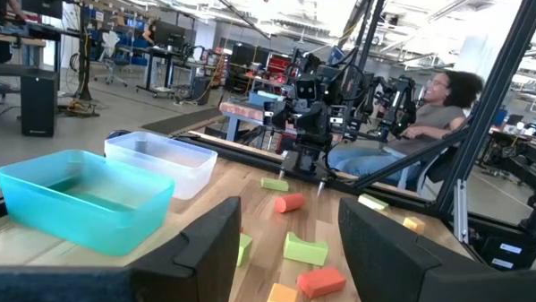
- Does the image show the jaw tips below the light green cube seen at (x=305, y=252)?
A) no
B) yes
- A
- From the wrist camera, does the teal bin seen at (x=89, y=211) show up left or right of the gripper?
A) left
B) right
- A
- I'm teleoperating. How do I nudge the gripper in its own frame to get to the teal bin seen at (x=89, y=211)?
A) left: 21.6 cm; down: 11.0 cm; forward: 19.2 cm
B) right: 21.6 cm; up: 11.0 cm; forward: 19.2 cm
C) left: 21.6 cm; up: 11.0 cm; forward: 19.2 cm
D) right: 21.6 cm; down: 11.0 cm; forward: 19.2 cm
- A
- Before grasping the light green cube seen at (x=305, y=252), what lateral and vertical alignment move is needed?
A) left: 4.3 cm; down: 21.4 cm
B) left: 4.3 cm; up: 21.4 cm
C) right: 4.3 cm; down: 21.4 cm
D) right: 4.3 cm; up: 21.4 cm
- C
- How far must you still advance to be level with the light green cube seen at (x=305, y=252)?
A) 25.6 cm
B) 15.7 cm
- A
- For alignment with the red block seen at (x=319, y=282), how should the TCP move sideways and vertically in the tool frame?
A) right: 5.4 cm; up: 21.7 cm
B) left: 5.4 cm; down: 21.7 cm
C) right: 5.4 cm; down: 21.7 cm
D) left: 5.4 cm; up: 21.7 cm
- C
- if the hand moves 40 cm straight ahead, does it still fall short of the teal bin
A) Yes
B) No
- B
